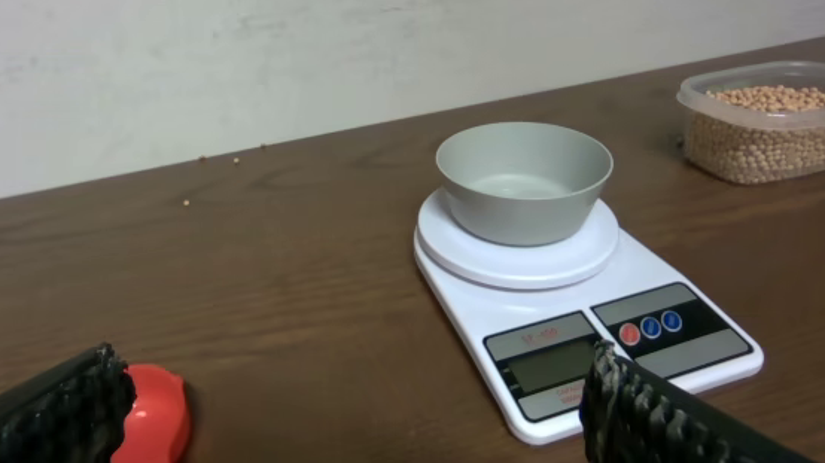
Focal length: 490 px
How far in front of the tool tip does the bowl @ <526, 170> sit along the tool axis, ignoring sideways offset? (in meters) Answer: 0.298 m
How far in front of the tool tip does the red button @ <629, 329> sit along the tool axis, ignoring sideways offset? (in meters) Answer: 0.153 m
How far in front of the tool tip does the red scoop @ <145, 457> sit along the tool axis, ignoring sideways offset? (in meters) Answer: 0.090 m
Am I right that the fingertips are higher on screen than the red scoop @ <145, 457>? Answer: yes
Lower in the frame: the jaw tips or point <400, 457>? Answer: point <400, 457>
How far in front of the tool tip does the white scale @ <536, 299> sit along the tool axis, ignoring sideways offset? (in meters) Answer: 0.180 m
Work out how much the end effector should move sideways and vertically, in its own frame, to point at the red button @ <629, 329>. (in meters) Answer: 0.159 m to the right, 0.116 m down
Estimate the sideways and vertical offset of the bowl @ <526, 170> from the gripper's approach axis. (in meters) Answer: 0.135 m to the right, 0.072 m down
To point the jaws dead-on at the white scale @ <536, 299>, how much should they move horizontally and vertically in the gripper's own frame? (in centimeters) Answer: 11.2 cm to the right, 11.4 cm down
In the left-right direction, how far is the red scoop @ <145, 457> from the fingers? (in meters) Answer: 0.107 m to the left
